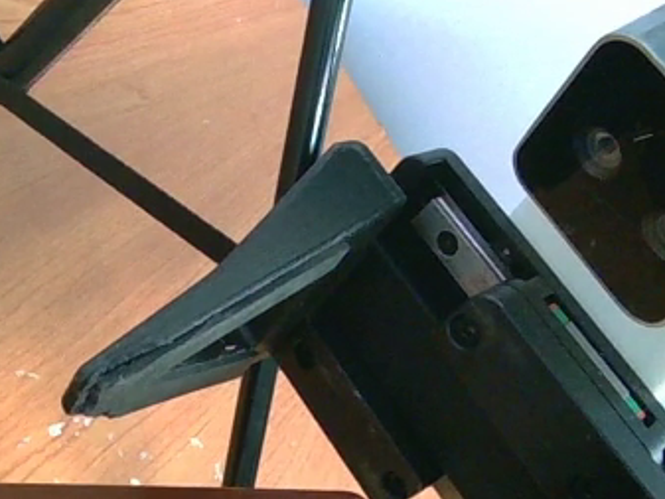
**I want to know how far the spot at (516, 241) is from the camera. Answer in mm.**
179

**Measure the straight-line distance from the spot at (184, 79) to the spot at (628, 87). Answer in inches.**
15.6

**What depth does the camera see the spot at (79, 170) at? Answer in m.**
0.378

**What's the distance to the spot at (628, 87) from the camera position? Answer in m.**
0.129

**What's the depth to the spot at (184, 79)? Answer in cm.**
49.2

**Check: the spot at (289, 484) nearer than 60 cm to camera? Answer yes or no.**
Yes

